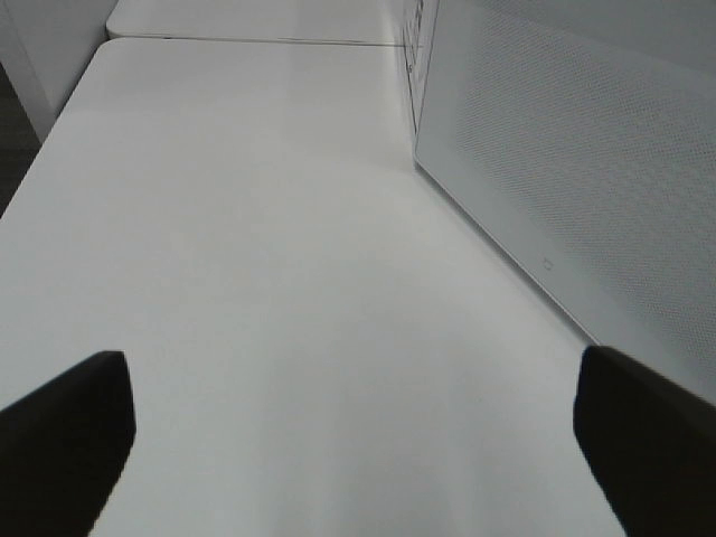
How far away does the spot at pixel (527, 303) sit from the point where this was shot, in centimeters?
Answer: 42.8 centimeters.
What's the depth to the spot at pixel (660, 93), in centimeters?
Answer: 28.5 centimeters.
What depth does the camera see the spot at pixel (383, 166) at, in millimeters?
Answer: 535 millimeters.
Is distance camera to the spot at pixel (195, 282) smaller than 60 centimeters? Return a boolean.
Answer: True
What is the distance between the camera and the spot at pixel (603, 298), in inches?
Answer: 14.8 inches.
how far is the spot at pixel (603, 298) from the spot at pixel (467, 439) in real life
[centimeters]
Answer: 13.2 centimeters.
